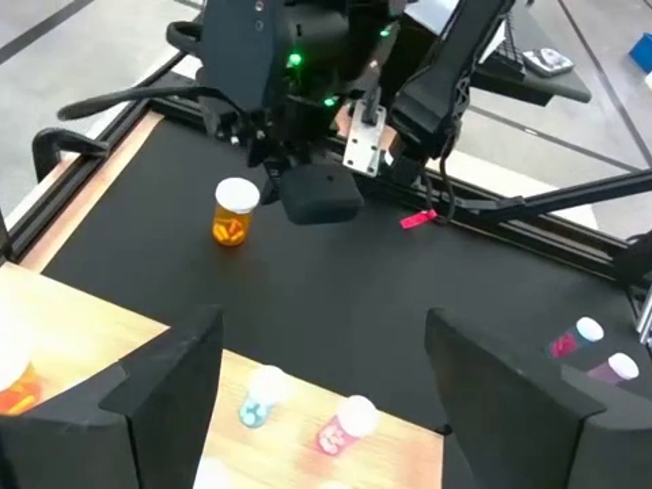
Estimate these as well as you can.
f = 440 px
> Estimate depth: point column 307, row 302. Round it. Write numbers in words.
forty-eight centimetres
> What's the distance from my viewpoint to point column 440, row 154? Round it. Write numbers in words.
fifty-seven centimetres
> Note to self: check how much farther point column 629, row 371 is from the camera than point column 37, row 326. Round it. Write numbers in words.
fifteen centimetres
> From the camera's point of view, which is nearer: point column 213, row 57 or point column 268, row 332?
point column 213, row 57
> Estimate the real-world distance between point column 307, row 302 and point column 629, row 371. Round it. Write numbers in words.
thirty-four centimetres
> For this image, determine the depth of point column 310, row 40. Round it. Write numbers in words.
twenty-four centimetres
